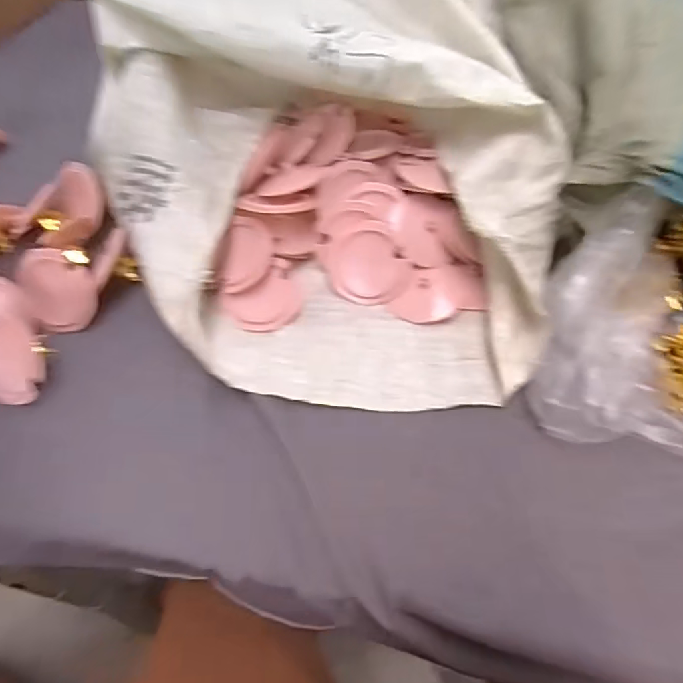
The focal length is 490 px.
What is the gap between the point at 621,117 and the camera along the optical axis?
374mm

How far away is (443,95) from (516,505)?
1.139ft

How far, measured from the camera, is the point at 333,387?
1.345 ft

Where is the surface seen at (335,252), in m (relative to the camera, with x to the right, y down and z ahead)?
(-0.005, -0.086, 0.468)

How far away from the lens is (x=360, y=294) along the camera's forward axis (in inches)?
18.33

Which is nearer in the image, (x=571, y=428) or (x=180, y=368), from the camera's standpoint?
(x=571, y=428)

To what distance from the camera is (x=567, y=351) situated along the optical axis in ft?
1.27

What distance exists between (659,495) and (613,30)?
1.332ft

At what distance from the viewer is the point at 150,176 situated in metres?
0.46

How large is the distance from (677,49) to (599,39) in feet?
0.26

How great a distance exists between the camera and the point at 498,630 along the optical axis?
0.983ft

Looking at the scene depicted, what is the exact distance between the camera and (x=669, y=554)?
327 millimetres

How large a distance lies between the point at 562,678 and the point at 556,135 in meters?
0.41

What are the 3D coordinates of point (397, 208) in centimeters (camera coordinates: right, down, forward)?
(5.5, -13.0, 47.6)

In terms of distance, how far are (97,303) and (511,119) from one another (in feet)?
1.35

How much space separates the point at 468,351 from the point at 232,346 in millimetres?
205

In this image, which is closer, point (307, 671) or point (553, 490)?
point (553, 490)

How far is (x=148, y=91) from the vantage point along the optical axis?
0.49m

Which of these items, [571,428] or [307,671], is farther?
[307,671]

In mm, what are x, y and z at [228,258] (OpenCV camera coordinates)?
(-107, -78, 460)

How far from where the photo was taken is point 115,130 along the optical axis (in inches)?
19.09
